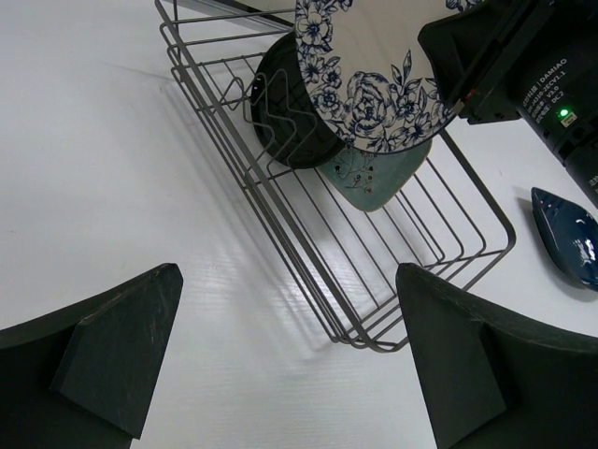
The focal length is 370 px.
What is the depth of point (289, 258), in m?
0.411
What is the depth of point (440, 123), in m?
0.297
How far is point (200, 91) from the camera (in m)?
0.450
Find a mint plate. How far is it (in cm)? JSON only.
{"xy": [378, 180], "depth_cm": 39.9}
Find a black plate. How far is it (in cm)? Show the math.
Pixel: (285, 126)
Opposite edges: (263, 57), (314, 166)
Span in pixels = sqrt((314 - 263)^2 + (166 - 57)^2) = 120 px
Real span: about 14.0 cm
Depth = focal length * real span / span in pixels = 370 * 14.0 / 120 = 43.2 cm
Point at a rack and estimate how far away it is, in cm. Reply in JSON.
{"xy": [374, 281], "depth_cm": 44.4}
